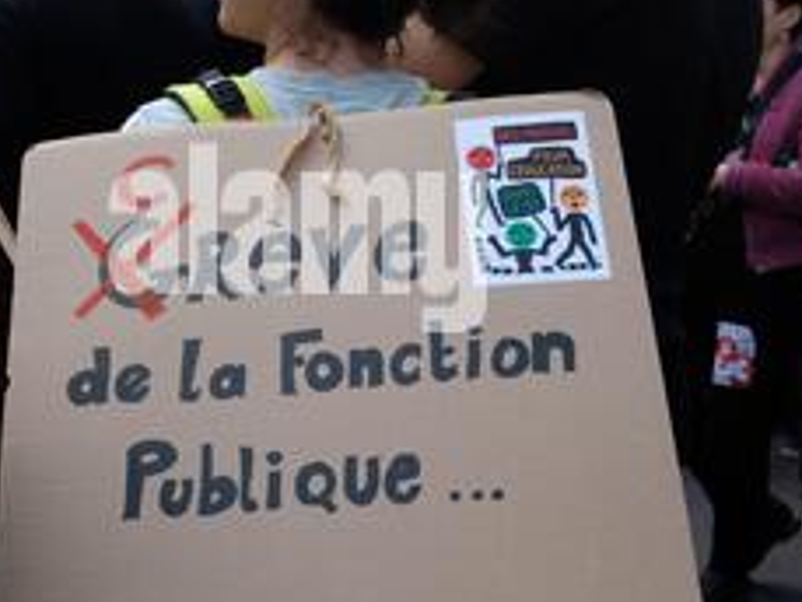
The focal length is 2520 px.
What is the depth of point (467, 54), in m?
2.80
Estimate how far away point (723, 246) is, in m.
5.25
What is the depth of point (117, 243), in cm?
249.8
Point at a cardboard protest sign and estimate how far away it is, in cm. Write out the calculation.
Position in the image: (334, 411)
Edges: (5, 446), (656, 369)
Size in pixels = √((656 − 5)² + (446 − 369)²) = 656 px
Physical size ≈ 64.1 cm
Depth = focal length × physical size / size in pixels = 2520 × 64.1 / 656 = 246.2 cm
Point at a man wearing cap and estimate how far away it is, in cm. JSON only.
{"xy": [68, 22], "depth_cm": 398.0}
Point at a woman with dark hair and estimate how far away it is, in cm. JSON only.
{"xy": [327, 43], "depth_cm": 268.7}
